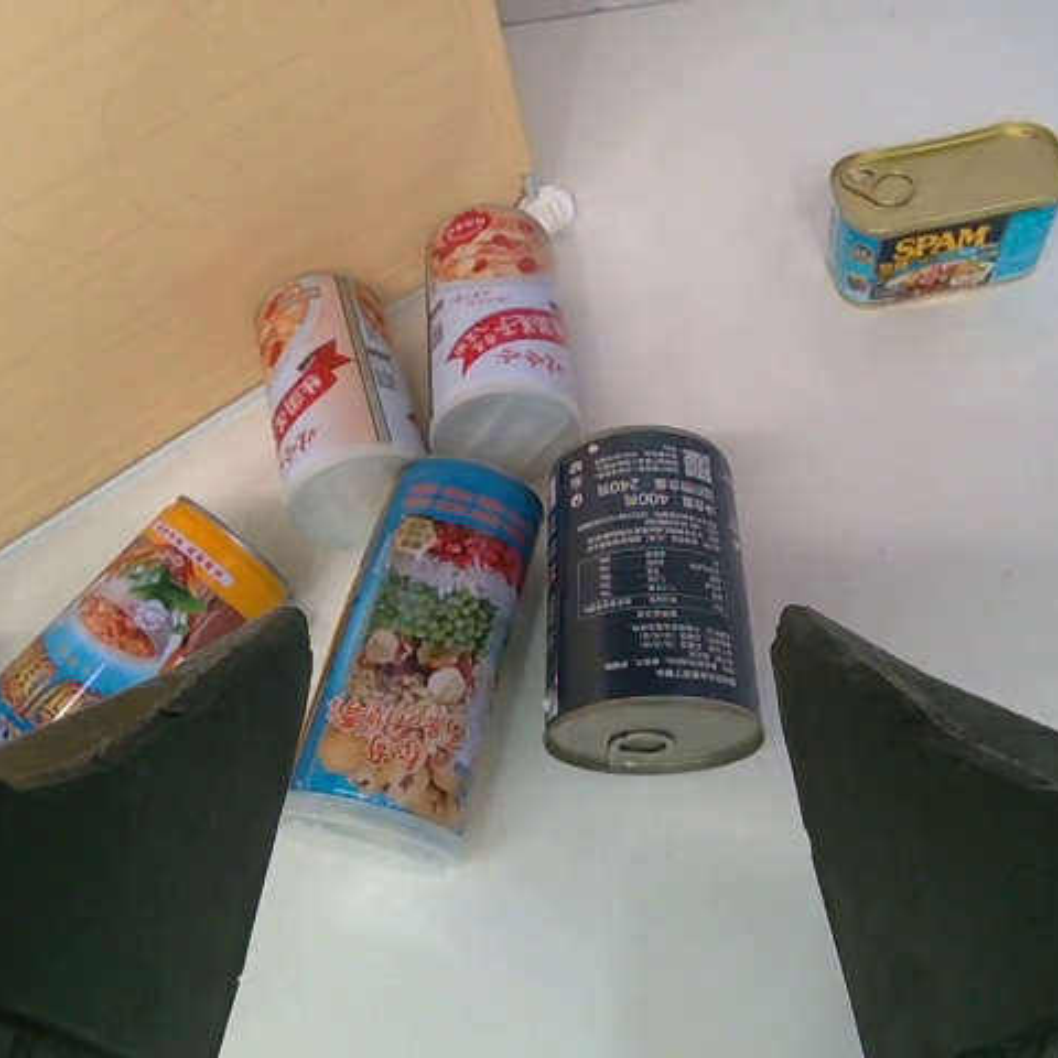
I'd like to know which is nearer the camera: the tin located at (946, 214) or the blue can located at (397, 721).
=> The blue can sits closer.
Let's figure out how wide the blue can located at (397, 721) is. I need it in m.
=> I'd put it at 0.059 meters.
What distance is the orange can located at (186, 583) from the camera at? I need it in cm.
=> Its depth is about 33.1 centimeters.
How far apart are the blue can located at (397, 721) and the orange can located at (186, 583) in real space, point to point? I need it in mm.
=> It's about 111 millimeters.
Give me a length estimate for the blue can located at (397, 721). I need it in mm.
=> My estimate is 138 millimeters.
